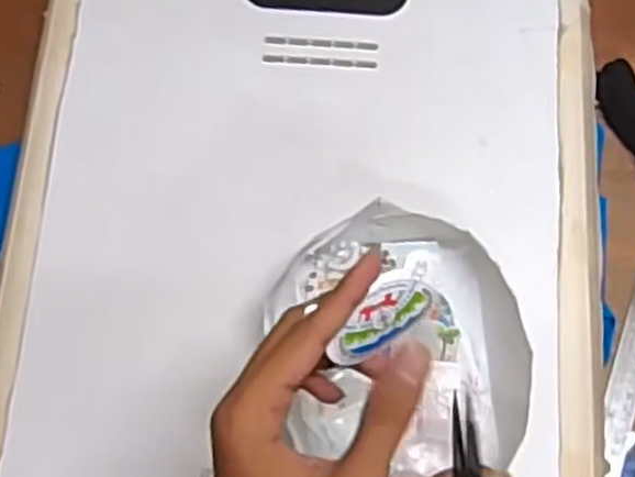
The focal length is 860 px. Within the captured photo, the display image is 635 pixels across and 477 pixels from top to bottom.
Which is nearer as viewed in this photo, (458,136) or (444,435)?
(444,435)

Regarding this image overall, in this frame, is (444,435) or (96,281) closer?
(444,435)

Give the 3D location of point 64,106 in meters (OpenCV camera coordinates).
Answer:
(-0.175, -0.093, 0.619)

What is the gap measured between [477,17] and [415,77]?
69mm

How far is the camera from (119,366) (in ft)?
1.91

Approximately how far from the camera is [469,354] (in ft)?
1.82

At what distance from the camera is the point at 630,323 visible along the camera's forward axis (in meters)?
0.72

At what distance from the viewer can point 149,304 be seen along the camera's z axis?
0.59m

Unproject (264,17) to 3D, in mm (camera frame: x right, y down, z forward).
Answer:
(-38, -163, 637)

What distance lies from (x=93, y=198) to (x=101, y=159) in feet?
0.09

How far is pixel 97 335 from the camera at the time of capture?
586 millimetres

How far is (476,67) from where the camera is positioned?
61.6 cm

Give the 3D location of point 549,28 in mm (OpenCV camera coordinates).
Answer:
(174, -158, 624)

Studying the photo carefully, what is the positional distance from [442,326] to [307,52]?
228 millimetres

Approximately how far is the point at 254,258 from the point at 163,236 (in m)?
0.06

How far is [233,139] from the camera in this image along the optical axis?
62.0cm

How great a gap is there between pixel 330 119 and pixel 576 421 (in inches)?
10.57

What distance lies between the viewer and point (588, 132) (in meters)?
0.61

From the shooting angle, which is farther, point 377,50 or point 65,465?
point 377,50

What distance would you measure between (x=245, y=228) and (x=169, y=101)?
0.11m

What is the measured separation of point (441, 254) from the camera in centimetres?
56.8
